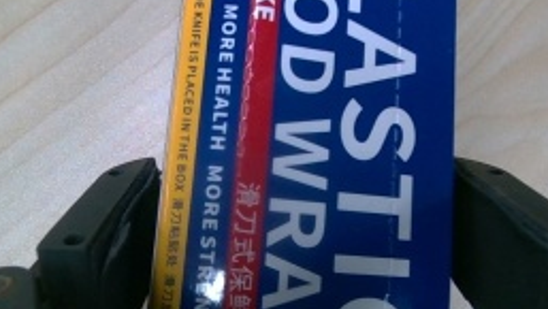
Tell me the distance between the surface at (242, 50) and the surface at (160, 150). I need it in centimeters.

6.3 centimetres.

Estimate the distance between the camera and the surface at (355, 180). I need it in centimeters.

7.1 centimetres.

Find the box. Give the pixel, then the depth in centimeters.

(327, 118), 7.2 centimetres

